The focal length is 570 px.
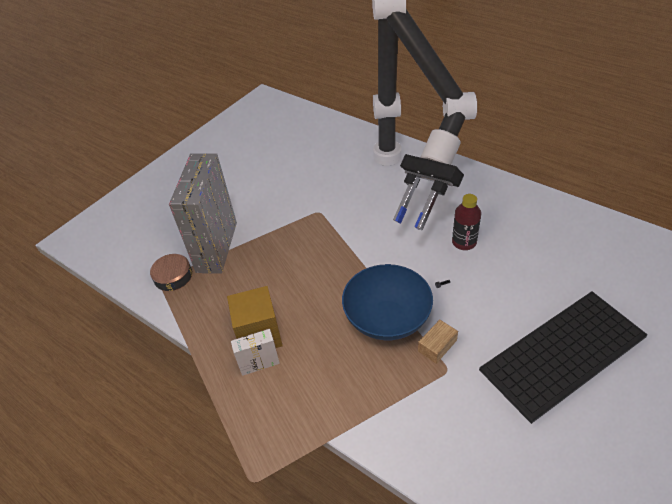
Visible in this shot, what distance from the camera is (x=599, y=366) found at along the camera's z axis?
1.022m

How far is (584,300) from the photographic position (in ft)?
3.670

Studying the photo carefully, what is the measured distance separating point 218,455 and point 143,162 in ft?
4.917

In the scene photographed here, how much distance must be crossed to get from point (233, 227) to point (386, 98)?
468 mm

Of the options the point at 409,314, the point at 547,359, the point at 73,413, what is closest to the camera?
the point at 547,359

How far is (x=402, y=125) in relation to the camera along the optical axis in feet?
8.794

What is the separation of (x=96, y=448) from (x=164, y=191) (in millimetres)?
820

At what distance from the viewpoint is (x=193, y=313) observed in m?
1.191

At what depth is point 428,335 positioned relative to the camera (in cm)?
106.9

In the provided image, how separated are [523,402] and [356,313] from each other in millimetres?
353

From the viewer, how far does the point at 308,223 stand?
1347 mm

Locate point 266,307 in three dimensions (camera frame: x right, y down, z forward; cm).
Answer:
(-12.9, 10.3, 106.2)

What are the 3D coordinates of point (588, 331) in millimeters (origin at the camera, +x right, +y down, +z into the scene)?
(477, 150, 1070)

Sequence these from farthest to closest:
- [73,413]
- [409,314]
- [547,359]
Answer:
[73,413], [409,314], [547,359]

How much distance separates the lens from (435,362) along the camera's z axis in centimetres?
106.4

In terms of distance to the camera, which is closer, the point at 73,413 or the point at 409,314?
the point at 409,314

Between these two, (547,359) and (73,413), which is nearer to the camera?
(547,359)

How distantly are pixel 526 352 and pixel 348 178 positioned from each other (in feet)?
2.077

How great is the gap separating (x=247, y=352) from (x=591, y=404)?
614mm

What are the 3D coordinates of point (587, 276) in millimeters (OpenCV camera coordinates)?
(524, 51, 1180)

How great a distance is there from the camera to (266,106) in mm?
1698

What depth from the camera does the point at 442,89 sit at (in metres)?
1.185
